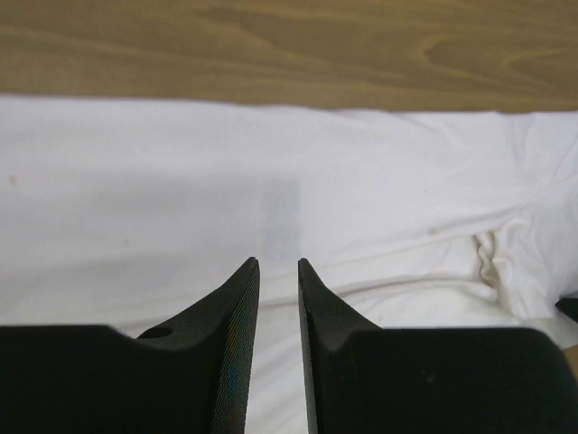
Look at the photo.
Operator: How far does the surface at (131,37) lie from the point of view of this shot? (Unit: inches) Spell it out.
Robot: Eight inches.
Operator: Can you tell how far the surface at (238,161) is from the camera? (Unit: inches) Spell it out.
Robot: Nine inches.
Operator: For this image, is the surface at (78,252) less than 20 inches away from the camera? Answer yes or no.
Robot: Yes.
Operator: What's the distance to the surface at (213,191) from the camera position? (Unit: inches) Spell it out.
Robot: Nine inches.
